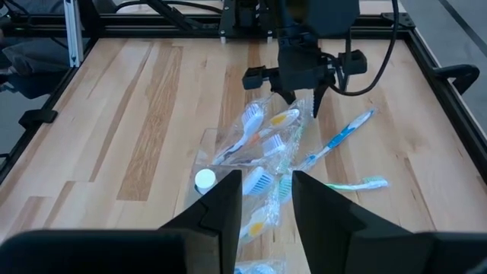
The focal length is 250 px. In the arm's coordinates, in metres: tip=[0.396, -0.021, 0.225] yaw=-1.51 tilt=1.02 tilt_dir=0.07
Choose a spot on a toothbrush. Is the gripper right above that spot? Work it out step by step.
Toothbrush: pixel (310, 160)
Where the gripper would land: (255, 272)
Gap right in the image ~ 0.087 m
Gap up in the image ~ 0.152 m
Image right, in the arm's axes = (cos(yaw), sin(yaw)) = (cos(-1.51), sin(-1.51)) = (0.061, -0.998)
Image up, in the arm's axes = (-sin(yaw), cos(yaw)) = (0.998, 0.061)
Move = gap right * image right + gap up * image up = 0.087 * (0.061, -0.998) + 0.152 * (0.998, 0.061) = (0.157, -0.078) m
New position = tip + move = (0.396, -0.021) + (0.157, -0.078) = (0.553, -0.099) m
Distance to move = sqrt(0.157**2 + (-0.078)**2) = 0.175 m
Lined up (within 0.02 m)? 0.175 >= 0.02, so no
